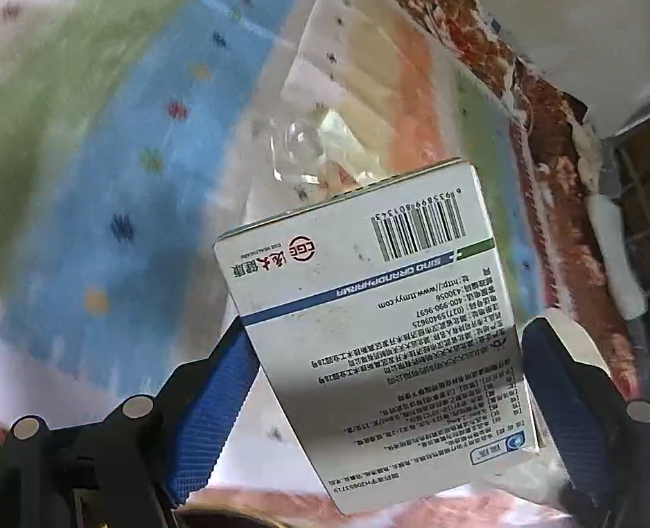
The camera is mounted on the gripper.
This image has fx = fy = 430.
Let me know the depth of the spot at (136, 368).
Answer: about 0.250 meters
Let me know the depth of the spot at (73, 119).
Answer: about 0.266 meters
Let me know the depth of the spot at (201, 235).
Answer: about 0.316 meters
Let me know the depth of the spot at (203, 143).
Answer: about 0.345 meters
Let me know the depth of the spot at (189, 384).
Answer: about 0.090 meters
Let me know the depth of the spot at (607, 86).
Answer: about 1.110 meters
